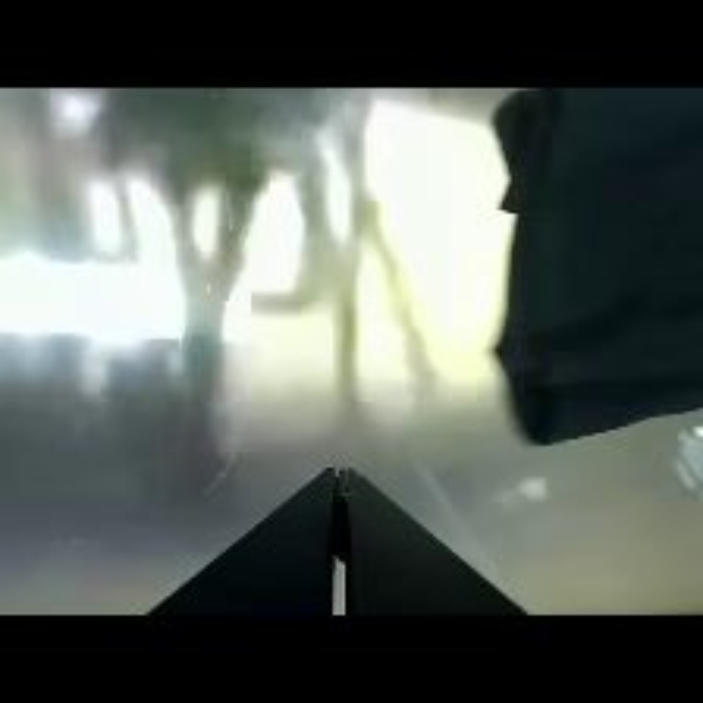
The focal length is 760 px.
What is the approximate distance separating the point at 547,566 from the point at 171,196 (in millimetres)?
330

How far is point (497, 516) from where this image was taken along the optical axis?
47.7 centimetres

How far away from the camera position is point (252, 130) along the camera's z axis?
390 mm

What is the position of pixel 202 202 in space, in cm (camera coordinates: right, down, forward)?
(-6.6, -8.5, 39.7)

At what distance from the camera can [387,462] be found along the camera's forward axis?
1.492ft

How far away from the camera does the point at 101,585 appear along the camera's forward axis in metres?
0.446

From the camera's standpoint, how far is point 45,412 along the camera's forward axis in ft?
1.356

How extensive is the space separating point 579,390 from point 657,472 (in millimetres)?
98

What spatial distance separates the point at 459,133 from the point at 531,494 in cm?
22.6

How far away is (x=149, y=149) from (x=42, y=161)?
0.053 m

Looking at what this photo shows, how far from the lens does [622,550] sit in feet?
1.630

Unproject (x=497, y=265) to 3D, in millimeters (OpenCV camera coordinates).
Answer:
(97, -56, 431)

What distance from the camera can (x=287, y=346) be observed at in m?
0.426

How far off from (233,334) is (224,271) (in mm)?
35

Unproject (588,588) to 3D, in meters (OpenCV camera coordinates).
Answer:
(0.173, 0.149, 0.500)

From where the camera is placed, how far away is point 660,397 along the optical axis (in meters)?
0.444

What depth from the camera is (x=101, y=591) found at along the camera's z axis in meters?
0.447

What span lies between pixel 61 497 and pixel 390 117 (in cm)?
27.9
